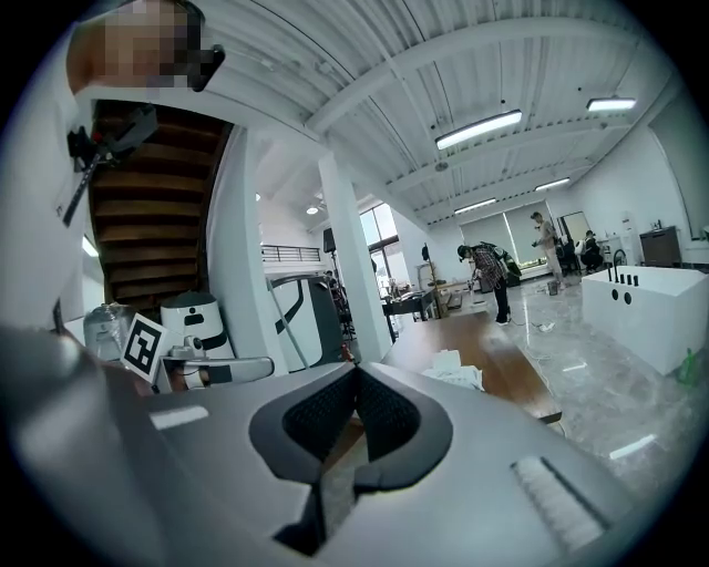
1. At what distance from the camera does the spot at (297, 175) appear? No need to be exact. Reply in plain English.
In camera coordinates, the spot at (297, 175) has a depth of 4.6 metres.
2. At what distance from the camera does the spot at (382, 256) appear? No need to be exact. Reply in plain English.
In camera coordinates, the spot at (382, 256) has a depth of 7.1 metres.
3. At what distance from the camera does the spot at (307, 346) appear? No need to be exact. Reply in plain English.
In camera coordinates, the spot at (307, 346) has a depth of 1.4 metres.
